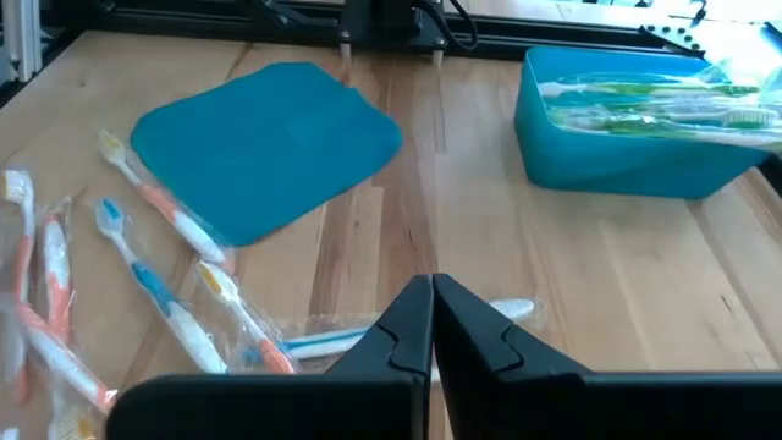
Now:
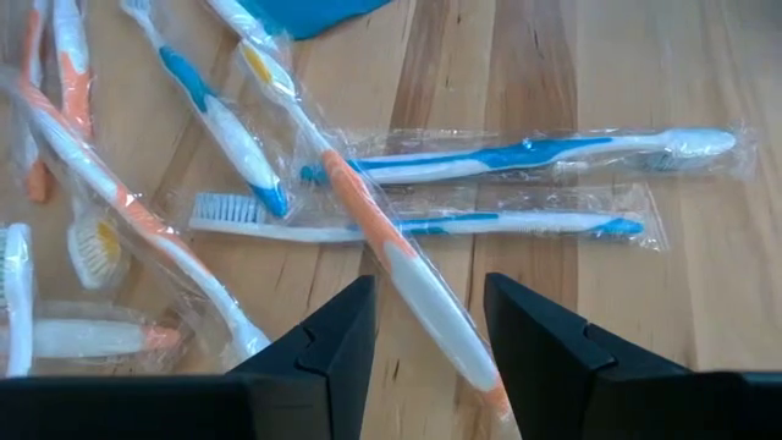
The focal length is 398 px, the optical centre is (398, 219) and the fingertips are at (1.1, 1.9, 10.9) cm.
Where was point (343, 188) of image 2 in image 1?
[274, 369]
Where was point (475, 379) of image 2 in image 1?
out of view
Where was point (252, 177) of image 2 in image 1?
[206, 367]
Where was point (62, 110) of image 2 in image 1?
[50, 323]
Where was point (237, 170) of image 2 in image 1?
[194, 361]
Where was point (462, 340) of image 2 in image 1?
out of view
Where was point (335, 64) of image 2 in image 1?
[267, 263]
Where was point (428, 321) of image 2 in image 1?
out of view
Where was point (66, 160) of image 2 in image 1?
[55, 368]
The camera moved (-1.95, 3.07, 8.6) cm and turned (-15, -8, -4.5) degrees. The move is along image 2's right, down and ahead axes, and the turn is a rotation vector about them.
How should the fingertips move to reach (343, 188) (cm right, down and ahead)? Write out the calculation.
In image 1: (274, 369)
Lens distortion: small
With the camera's turn undone = (274, 369) rotated by (15, 8, 4.5) degrees = (332, 248)
Parallax in y = 248 - 188 = 60 px
Pixels from centre = 248 - 219 = 29 px
Depth = (focal length · move down - pixels from centre · move ahead) / parallax = (398 · 3.07 - 29 · 8.6) / 60 = (1221.86 - 249.4) / 60 = 972.46 / 60 = 16.2 cm
Right of the camera = (x - centre x) · depth / focal length = (343 - 398) · 16.2 / 398 = -2.2 cm
Down from the camera = (y - centre y) · depth / focal length = (188 - 219) · 16.2 / 398 = -1.3 cm
From the fingertips = (right, down, depth) - fingertips = (-2.2, -1.3, 16.2) - (1.1, 1.9, 10.9) = (-3.3, -3.2, 5.3) cm
Between the fingers? no
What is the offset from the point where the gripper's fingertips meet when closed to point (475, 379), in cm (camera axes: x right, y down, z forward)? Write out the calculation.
In image 1: out of view, so can't triangulate
Depth ≈ 13.6 cm
Right of the camera = (x - centre x) · depth / focal length = (475 - 398) · 13.6 / 398 = 2.6 cm
Down from the camera = (y - centre y) · depth / focal length = (379 - 219) · 13.6 / 398 = 5.5 cm
From the fingertips = (right, down, depth) - fingertips = (2.6, 5.5, 13.6) - (1.1, 1.9, 10.9) = (1.5, 3.6, 2.7) cm
Between the fingers? no
